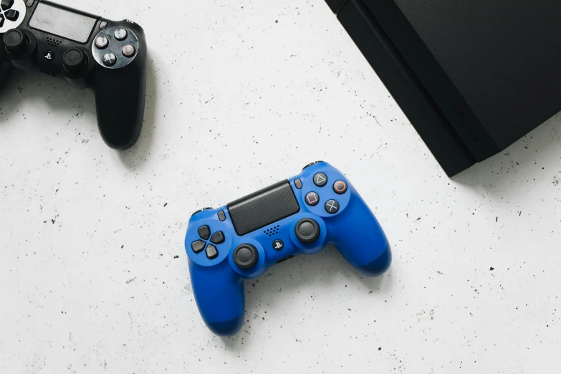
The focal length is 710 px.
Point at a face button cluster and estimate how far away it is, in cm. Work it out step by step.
Pixel: (114, 47)
Endpoints: (92, 52), (137, 41)
Apparent size = √((137 − 92)² + (52 − 41)²) = 46 px
True size ≈ 3.8 cm
Distance from the camera = focal length × true size / apparent size = 710 × 3.8 / 46 = 58.7 cm
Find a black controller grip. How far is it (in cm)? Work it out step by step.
Pixel: (122, 97)
Endpoints: (113, 147), (133, 27)
Apparent size = √((133 − 113)² + (147 − 27)²) = 122 px
True size ≈ 10.1 cm
Distance from the camera = focal length × true size / apparent size = 710 × 10.1 / 122 = 58.8 cm
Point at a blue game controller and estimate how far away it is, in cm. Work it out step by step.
Pixel: (278, 238)
Endpoints: (190, 274), (365, 203)
Apparent size = √((365 − 190)² + (274 − 203)²) = 189 px
True size ≈ 15.0 cm
Distance from the camera = focal length × true size / apparent size = 710 × 15.0 / 189 = 56.3 cm
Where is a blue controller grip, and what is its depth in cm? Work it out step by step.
Pixel: (360, 238)
Endpoints: (351, 186), (378, 275)
Apparent size = √((378 − 351)² + (275 − 186)²) = 93 px
True size ≈ 7.5 cm
Distance from the camera = focal length × true size / apparent size = 710 × 7.5 / 93 = 57.3 cm
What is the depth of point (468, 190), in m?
0.61
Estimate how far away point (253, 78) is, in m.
0.62
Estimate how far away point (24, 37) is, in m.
0.58
